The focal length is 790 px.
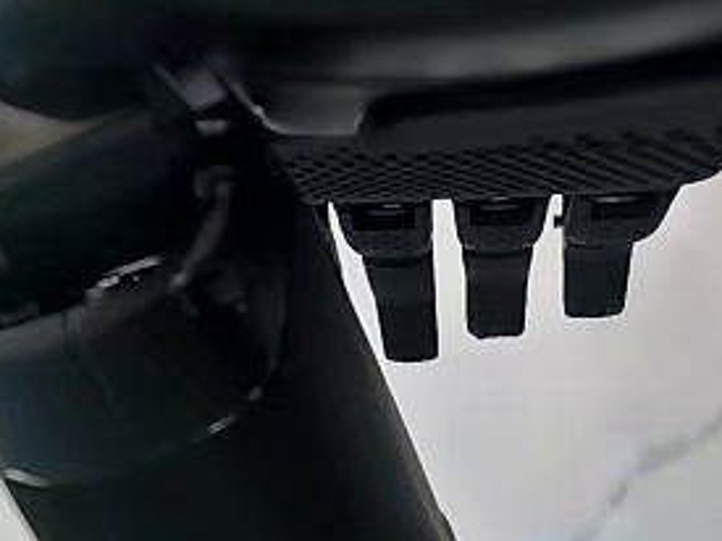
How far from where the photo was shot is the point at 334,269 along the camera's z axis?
0.07 meters

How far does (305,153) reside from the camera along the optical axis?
2.66 inches

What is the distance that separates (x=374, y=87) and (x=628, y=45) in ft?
0.06

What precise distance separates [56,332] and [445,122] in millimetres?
34

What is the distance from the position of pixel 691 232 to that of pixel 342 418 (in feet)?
1.88

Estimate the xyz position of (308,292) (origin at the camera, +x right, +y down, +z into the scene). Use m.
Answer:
(-0.005, 0.002, 0.070)

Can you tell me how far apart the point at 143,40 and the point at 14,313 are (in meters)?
0.02

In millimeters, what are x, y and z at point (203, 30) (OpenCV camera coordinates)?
(-11, -16, 58)

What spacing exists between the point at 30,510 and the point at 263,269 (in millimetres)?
29

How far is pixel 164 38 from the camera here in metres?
0.06

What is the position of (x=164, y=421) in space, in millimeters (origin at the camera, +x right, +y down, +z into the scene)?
(-16, 12, 64)

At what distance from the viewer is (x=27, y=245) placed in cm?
6.5

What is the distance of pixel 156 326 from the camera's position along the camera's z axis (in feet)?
0.20

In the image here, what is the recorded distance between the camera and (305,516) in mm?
69

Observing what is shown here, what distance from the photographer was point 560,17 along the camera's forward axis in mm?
55

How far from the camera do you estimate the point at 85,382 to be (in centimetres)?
6.2

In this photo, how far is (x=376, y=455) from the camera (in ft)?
0.24
